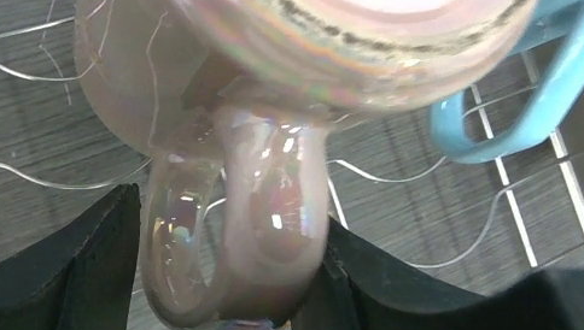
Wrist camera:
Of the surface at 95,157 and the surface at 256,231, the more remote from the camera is the surface at 95,157.
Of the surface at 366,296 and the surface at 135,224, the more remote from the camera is the surface at 135,224.
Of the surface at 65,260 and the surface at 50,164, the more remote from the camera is the surface at 50,164.
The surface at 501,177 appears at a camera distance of thirty-one centimetres.
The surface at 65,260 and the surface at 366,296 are five centimetres apart.
